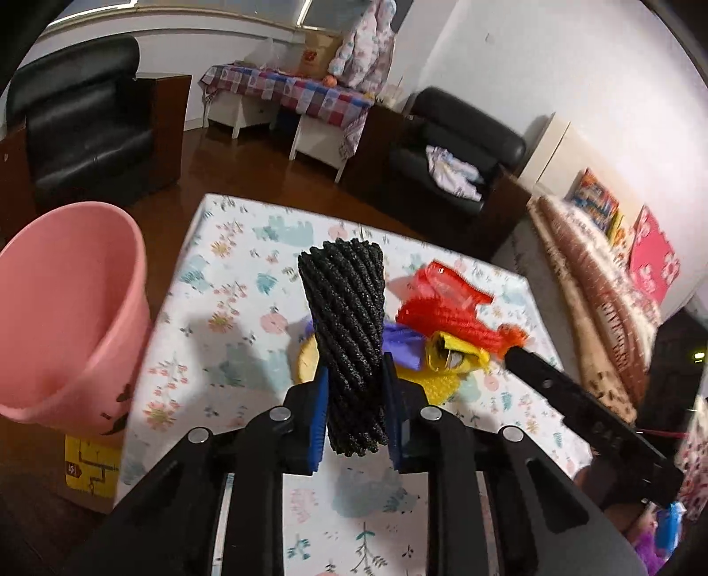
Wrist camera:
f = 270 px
Which sits further from the lens, the spot at pixel [402, 403] or the spot at pixel [168, 148]? Reply in plain English.
For the spot at pixel [168, 148] versus the spot at pixel [402, 403], the deeper object is the spot at pixel [168, 148].
Which sits further from the lens, the spot at pixel [165, 100] or the spot at pixel [430, 116]? Reply in plain English.
For the spot at pixel [430, 116] versus the spot at pixel [165, 100], the deeper object is the spot at pixel [430, 116].
Which sits further from the lens, the spot at pixel [257, 435] or the spot at pixel [156, 136]? Reply in plain English.
For the spot at pixel [156, 136] versus the spot at pixel [257, 435], the deeper object is the spot at pixel [156, 136].
Range to the spot at pixel [519, 265]? Reply in plain English.
In this image, the depth of the spot at pixel [519, 265] is roughly 96.6 cm.
Find the distance between the spot at pixel [165, 100] and the spot at pixel [519, 265]. Reply in plain English.
In the real scene, the spot at pixel [165, 100] and the spot at pixel [519, 265] are separated by 155.9 cm, point to point.
